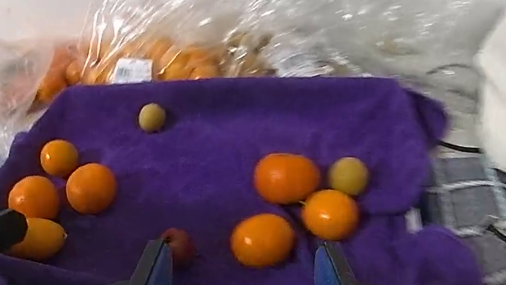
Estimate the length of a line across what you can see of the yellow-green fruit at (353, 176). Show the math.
True size ~ 2.9 cm
Edge pixels: (329, 167), (368, 183)
Size in the image = sqrt((368 - 329)**2 + (183 - 167)**2) = 42 px
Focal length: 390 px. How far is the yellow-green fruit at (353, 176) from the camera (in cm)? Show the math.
Depth = focal length * true size / size in the image = 390 * 2.9 / 42 = 26.9 cm
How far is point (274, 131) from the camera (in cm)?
32.0
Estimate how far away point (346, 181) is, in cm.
24.4
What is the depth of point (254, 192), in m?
0.273
